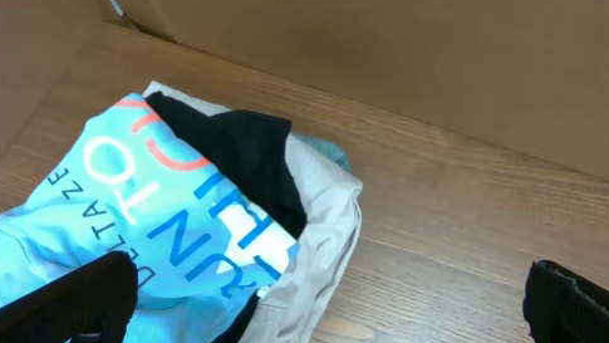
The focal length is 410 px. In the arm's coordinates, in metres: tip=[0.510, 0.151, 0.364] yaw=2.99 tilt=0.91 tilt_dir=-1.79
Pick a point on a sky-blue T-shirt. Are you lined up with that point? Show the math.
Sky-blue T-shirt: at (70, 223)
Spot straight below the gripper: (304, 316)
Gap right in the picture ≈ -0.165 m
Gap up in the picture ≈ 0.053 m
Picture right, in the arm's axes = (cos(yaw), sin(yaw)) = (cos(2.99), sin(2.99)) = (-0.989, 0.151)
Picture up, in the arm's axes = (-sin(yaw), cos(yaw)) = (-0.151, -0.989)
Move = gap right · picture right + gap up · picture up = -0.165 · (-0.989, 0.151) + 0.053 · (-0.151, -0.989) = (0.155, -0.077) m
New position = tip + move = (0.510, 0.151) + (0.155, -0.077) = (0.665, 0.074) m
Distance to move = √(0.155² + (-0.077)²) = 0.173 m
Lined up (within 0.02 m)? 0.173 ≥ 0.02, so no
